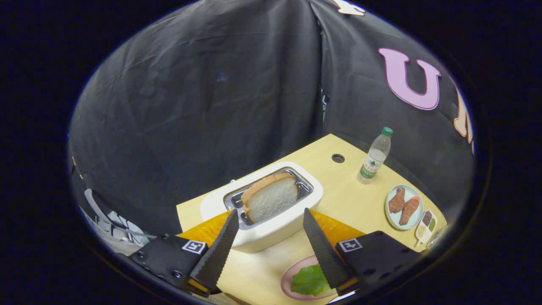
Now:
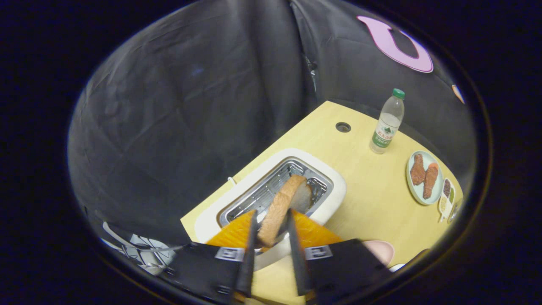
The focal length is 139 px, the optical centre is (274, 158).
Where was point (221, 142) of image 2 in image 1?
[231, 150]
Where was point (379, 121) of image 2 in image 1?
[367, 155]
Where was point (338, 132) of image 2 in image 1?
[332, 162]
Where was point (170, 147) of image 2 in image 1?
[186, 142]
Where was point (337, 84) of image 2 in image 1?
[343, 119]
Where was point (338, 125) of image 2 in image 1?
[334, 156]
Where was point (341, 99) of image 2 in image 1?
[342, 133]
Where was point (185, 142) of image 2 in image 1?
[201, 142]
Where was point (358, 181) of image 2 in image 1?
[339, 203]
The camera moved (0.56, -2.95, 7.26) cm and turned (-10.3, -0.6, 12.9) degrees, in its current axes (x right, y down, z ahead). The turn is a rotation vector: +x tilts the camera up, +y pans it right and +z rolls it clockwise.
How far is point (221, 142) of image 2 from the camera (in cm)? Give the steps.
In image 1: (231, 150)
Lens distortion: small
Corrected for the turn = (231, 150) rotated by (10.3, 0.6, -12.9) degrees = (228, 135)
Disparity in x = 228 - 221 = 7 px, too small to triangulate
Depth by eye ≈ 50.8 cm
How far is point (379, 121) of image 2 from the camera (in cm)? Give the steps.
In image 1: (367, 155)
Lens distortion: too large to triangulate
Depth by eye ≈ 27.0 cm
